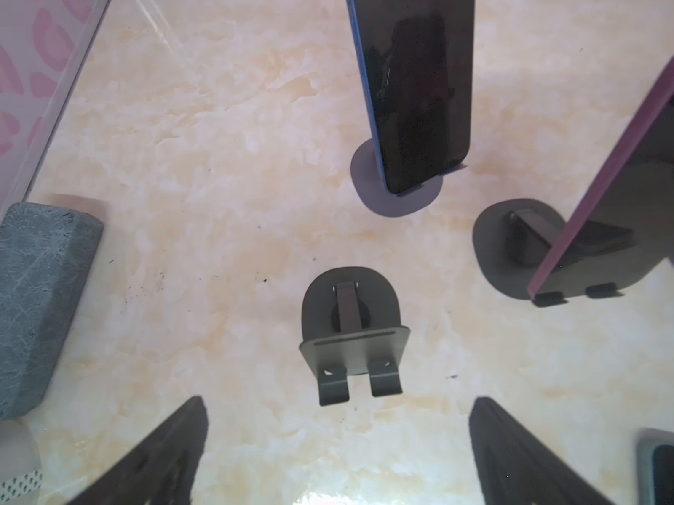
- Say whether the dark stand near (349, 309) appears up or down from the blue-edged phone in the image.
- Down.
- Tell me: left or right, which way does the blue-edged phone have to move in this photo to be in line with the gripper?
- Left.
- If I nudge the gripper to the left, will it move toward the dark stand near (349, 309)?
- No.
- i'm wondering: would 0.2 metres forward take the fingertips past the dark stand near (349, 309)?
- Yes.
